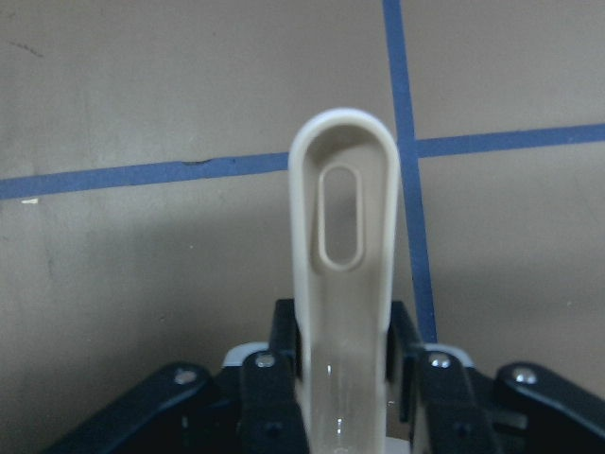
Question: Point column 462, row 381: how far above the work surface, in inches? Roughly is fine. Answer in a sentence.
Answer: Its height is 5 inches.

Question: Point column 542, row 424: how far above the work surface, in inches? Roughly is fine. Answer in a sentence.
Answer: Its height is 5 inches.

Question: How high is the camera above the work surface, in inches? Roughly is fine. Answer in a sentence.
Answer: The camera is at 9 inches.

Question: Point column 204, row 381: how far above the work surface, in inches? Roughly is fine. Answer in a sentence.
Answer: Its height is 5 inches.

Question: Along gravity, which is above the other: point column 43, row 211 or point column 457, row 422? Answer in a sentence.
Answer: It's point column 457, row 422.

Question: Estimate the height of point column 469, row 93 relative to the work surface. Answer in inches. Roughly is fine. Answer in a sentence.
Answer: It's 0 inches up.

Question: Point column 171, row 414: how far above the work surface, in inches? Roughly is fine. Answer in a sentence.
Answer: Its height is 5 inches.

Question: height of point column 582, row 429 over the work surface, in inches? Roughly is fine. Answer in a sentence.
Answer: It's 6 inches up.

